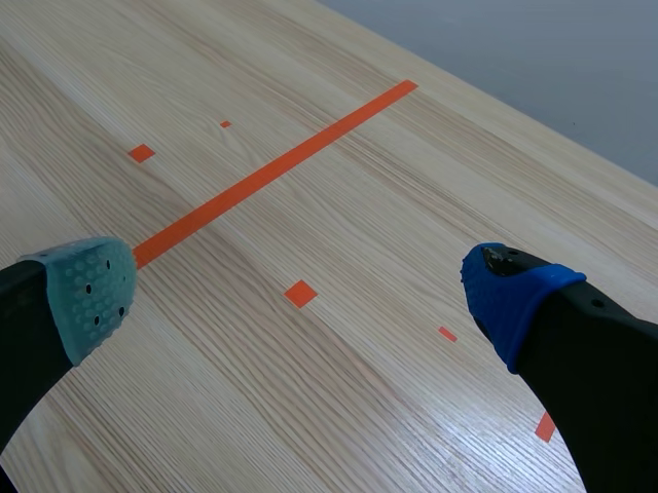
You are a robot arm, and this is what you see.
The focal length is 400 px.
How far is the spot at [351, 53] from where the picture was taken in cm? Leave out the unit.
53.9
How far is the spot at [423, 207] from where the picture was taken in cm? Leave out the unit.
39.4
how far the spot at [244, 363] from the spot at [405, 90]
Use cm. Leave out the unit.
38.7
